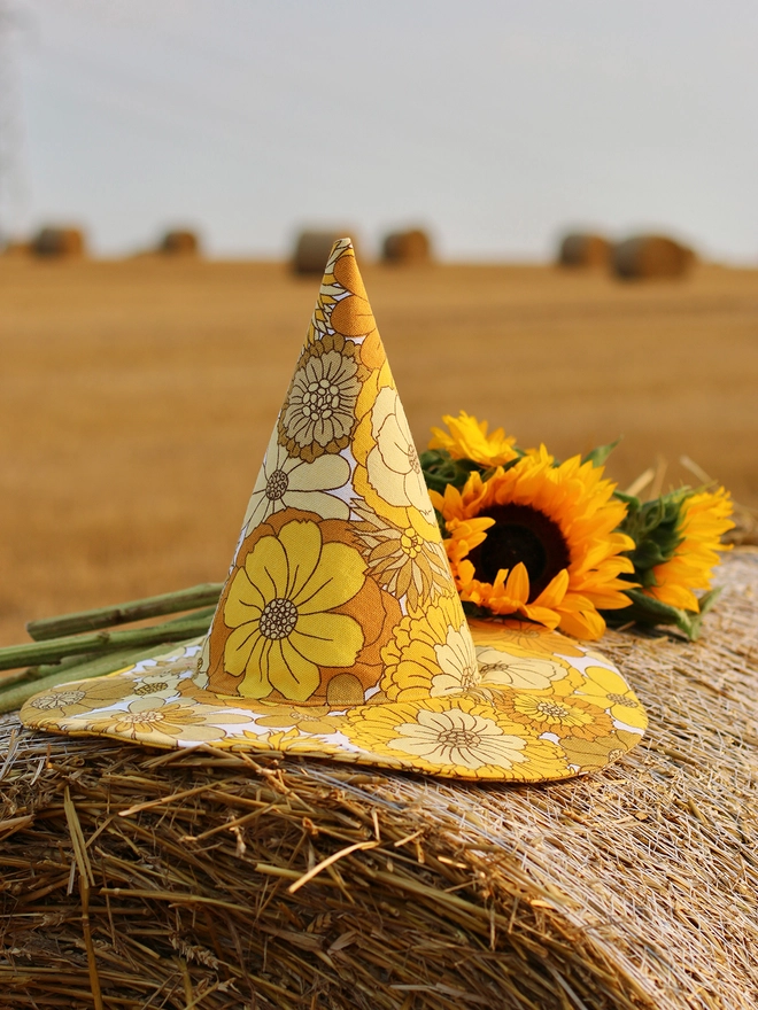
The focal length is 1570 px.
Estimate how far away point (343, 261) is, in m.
0.905
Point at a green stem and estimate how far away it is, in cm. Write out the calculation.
Position in the image: (125, 612)
Edges: (29, 632), (219, 591)
Span in pixels = √((219 - 29)² + (632 - 591)²) = 194 px
Real span ≈ 15.0 cm
Distance from the camera = focal length × real span / span in pixels = 1570 × 15.0 / 194 = 121.4 cm
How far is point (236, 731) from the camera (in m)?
0.825
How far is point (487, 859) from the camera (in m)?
0.782
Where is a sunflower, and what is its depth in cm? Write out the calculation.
Position in the image: (540, 543)
Edges: (430, 492), (629, 587)
Span in pixels = √((629 - 430)² + (587 - 492)²) = 221 px
Real span ≈ 15.1 cm
Distance from the camera = focal length × real span / span in pixels = 1570 × 15.1 / 221 = 107.3 cm
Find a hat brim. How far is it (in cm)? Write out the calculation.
Position in the image: (407, 731)
Edges: (21, 713), (646, 717)
Span in pixels = √((646 - 21)² + (717 - 713)²) = 625 px
Real span ≈ 34.6 cm
Distance from the camera = focal length × real span / span in pixels = 1570 × 34.6 / 625 = 86.9 cm
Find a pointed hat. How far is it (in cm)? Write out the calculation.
Position in the image: (357, 611)
Edges: (252, 496), (518, 781)
Span in pixels = √((518 - 252)² + (781 - 496)²) = 390 px
Real span ≈ 21.9 cm
Distance from the camera = focal length × real span / span in pixels = 1570 × 21.9 / 390 = 88.2 cm
